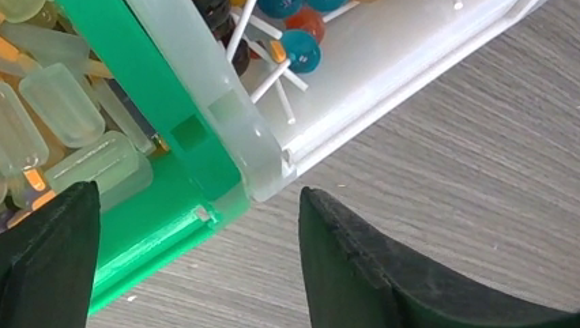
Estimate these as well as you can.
Q1. Report the depth value at pixel (45,158). Give it in centimetres. Answer in a sentence.
A1. Pixel (45,158) lies at roughly 16.7 centimetres from the camera.

Q2. What is the depth value of pixel (362,312) in centimetres? Answer in a sentence.
A2. From the lens, pixel (362,312) is about 9.3 centimetres away.

Q3. Can you measure pixel (0,139) to pixel (391,94) in centimetres? Answer in a sentence.
A3. The 3D distance between pixel (0,139) and pixel (391,94) comes to 11.9 centimetres.

Q4. Which is the closer of the two, pixel (101,268) or pixel (177,120)? Answer in a sentence.
A4. Looking at pixel (101,268) and pixel (177,120), what sits nearer the lens is pixel (177,120).

Q5. ok so pixel (0,139) and pixel (391,94), which one is further away from the camera in this shot
Answer in a sentence.
A5. Seen from the camera, of pixel (0,139) and pixel (391,94) the further one is pixel (391,94).

Q6. How far into the scene is pixel (240,146), counting from the camera in centimetres? Answer in a sentence.
A6. By my estimate, pixel (240,146) is 13.2 centimetres from the camera.

Q7. Please determine how far apart pixel (362,312) and pixel (101,268) are. Give it in centimetres. Answer in a sentence.
A7. Measured point to point, pixel (362,312) and pixel (101,268) are 10.1 centimetres apart.

Q8. Estimate the real-world distance between pixel (240,146) and pixel (45,158). Give it in centimetres. Answer in a sentence.
A8. distance from pixel (240,146) to pixel (45,158) is roughly 7.0 centimetres

